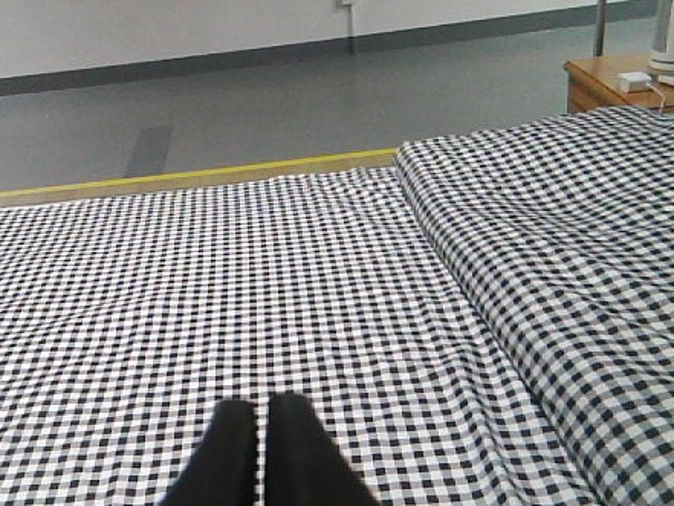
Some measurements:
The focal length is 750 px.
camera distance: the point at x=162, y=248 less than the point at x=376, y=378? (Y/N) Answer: N.
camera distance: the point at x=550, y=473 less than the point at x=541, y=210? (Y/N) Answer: Y.
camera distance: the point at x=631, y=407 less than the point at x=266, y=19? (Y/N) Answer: Y.
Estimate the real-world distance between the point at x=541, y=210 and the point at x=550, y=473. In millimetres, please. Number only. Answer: 480
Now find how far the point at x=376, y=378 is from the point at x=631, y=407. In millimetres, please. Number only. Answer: 267
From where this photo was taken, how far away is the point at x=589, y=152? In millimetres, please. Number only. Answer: 1236
